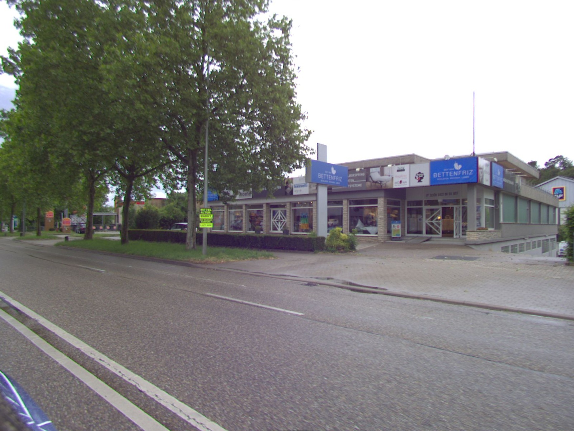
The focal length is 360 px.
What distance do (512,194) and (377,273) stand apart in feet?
72.2

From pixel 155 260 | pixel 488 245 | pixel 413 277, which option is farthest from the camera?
pixel 488 245

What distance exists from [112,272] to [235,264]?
4.65 metres

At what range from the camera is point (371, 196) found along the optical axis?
2536 centimetres

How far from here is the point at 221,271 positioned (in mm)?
13264

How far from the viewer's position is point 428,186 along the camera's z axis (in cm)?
2238

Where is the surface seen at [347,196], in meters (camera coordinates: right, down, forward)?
(4.62, -1.38, 26.78)

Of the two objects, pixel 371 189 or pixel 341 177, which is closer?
pixel 341 177

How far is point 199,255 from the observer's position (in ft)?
54.3

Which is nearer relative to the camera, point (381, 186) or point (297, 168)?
point (297, 168)

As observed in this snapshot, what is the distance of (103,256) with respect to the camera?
20.8m

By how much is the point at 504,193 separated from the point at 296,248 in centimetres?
1797

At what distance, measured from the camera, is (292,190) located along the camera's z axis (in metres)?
30.6

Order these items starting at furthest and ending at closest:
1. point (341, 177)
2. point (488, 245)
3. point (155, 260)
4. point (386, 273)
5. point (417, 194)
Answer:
1. point (417, 194)
2. point (488, 245)
3. point (341, 177)
4. point (155, 260)
5. point (386, 273)

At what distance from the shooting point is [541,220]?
3802 centimetres

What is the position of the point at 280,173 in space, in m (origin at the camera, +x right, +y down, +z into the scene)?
(-0.26, -1.90, 16.52)

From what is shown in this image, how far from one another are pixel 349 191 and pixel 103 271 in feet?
58.8

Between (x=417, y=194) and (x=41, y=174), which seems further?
(x=417, y=194)

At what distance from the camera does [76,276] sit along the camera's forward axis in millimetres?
11338

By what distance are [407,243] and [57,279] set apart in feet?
64.5

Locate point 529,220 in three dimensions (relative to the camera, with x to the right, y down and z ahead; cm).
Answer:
(2340, 46, 3369)

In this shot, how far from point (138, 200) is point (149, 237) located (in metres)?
4.33

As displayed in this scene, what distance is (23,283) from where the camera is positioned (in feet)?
31.0
